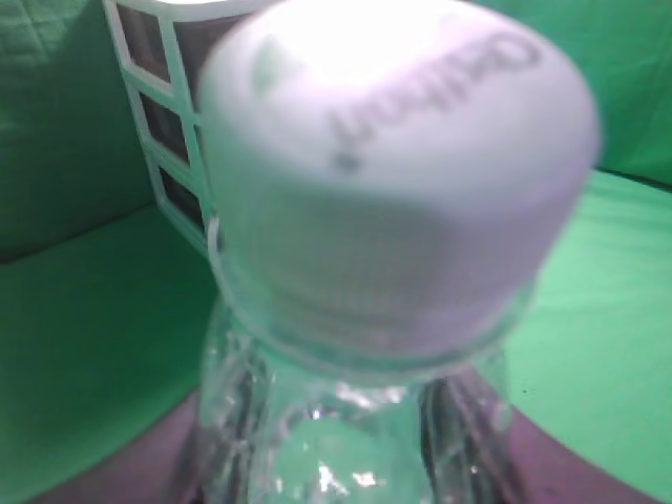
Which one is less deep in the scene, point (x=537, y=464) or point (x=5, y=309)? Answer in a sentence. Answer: Comparing point (x=537, y=464) and point (x=5, y=309), the smaller distance from the camera belongs to point (x=537, y=464).
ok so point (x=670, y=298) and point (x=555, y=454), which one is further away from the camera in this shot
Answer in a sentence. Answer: Depth comparison of point (x=670, y=298) and point (x=555, y=454): the farther is point (x=670, y=298).
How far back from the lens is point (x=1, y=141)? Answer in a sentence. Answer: Seen from the camera, point (x=1, y=141) lies at a depth of 582 mm.
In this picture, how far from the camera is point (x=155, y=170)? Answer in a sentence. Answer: Point (x=155, y=170) lies at roughly 691 mm from the camera.
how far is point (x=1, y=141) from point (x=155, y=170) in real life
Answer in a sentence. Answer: The 3D distance between point (x=155, y=170) and point (x=1, y=141) comes to 173 mm.
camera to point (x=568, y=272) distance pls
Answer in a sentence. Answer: The depth at point (x=568, y=272) is 574 mm.
